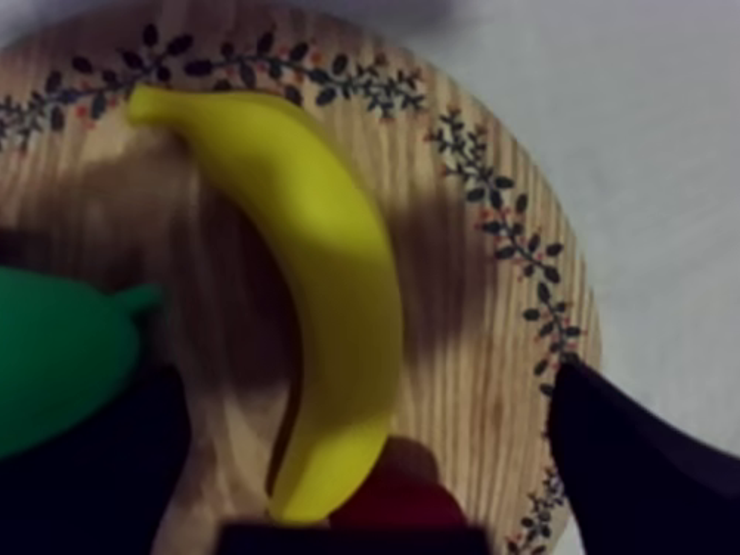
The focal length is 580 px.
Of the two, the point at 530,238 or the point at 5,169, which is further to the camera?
the point at 530,238

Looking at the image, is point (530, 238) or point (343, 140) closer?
point (343, 140)

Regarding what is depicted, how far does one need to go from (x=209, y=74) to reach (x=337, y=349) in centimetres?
9.1

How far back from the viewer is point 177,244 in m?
0.17

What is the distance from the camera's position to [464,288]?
0.20m

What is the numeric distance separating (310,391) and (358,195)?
0.200 feet

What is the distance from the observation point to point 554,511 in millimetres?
228

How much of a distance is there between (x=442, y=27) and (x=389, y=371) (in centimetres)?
12.0

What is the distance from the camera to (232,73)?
0.540 feet

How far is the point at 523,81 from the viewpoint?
20.2 cm

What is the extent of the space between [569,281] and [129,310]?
15.6 cm

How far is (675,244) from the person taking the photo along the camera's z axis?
0.798 ft

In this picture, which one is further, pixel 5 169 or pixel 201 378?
pixel 201 378

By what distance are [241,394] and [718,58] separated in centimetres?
27.2

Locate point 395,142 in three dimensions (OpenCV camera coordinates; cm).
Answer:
(0.8, -4.4, 18.4)

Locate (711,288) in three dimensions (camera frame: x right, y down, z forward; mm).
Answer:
(175, 6, 258)

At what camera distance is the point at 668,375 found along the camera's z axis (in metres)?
0.26

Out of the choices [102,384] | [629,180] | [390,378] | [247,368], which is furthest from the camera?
[629,180]

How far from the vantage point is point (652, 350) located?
0.816 ft

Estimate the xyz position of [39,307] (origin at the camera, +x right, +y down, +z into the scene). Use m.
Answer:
(-0.084, 0.008, 0.128)

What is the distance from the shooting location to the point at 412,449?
0.686 feet

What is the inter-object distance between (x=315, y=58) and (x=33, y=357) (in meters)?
0.12

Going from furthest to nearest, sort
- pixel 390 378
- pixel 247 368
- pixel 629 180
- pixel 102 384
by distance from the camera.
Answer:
pixel 629 180 > pixel 247 368 > pixel 390 378 > pixel 102 384
